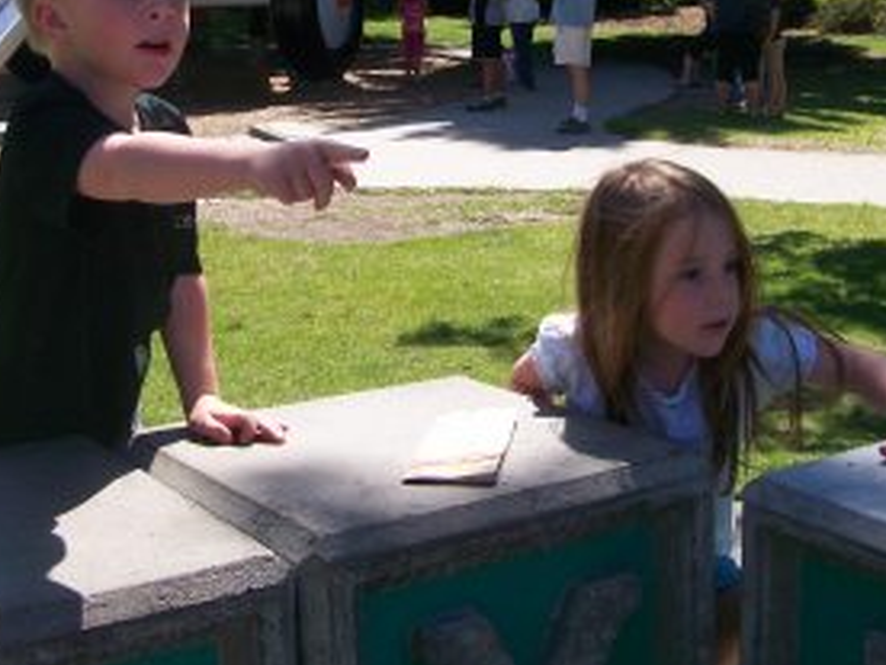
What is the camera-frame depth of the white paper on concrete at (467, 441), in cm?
232.0
